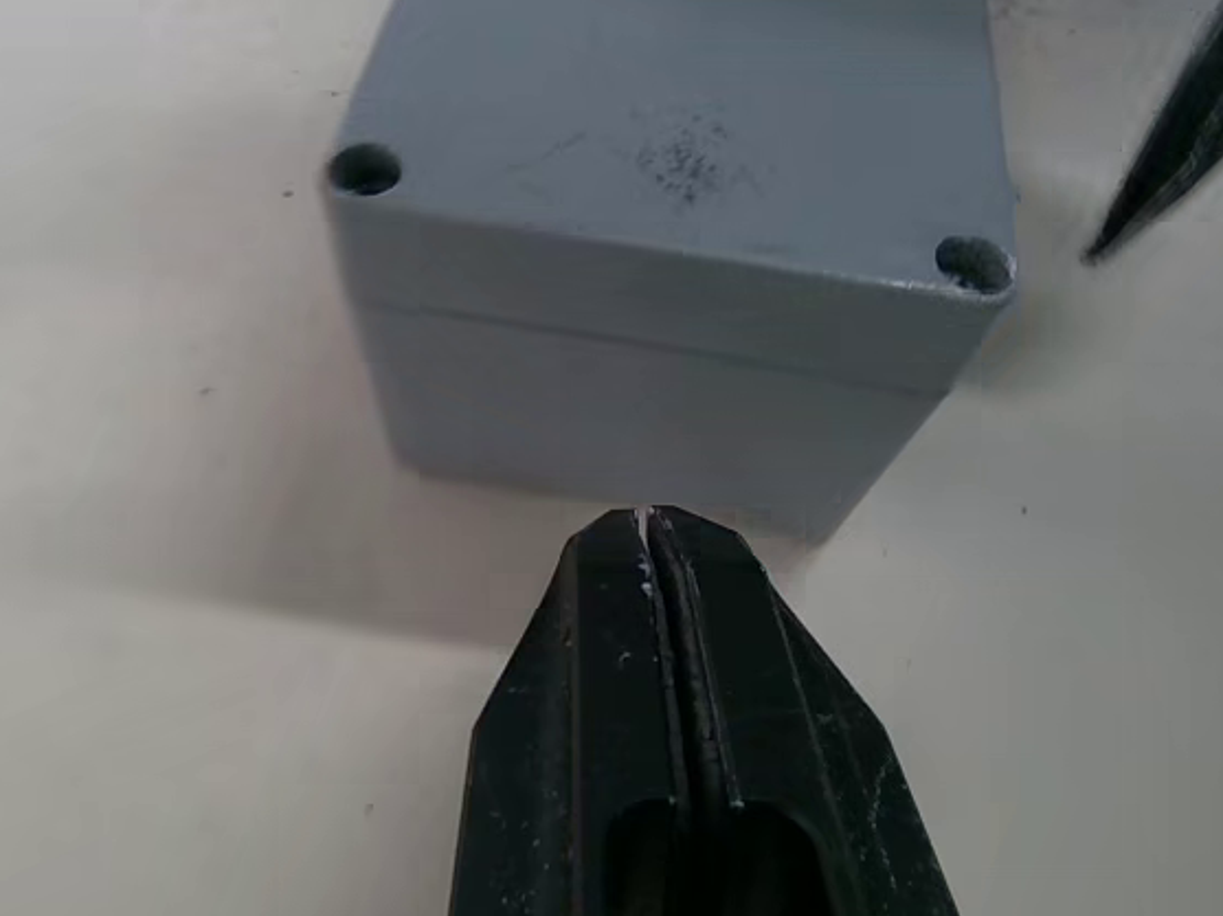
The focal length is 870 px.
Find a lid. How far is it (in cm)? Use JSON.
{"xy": [692, 128], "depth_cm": 9.0}
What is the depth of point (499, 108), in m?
0.091
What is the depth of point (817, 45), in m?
0.099
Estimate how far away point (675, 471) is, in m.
0.118
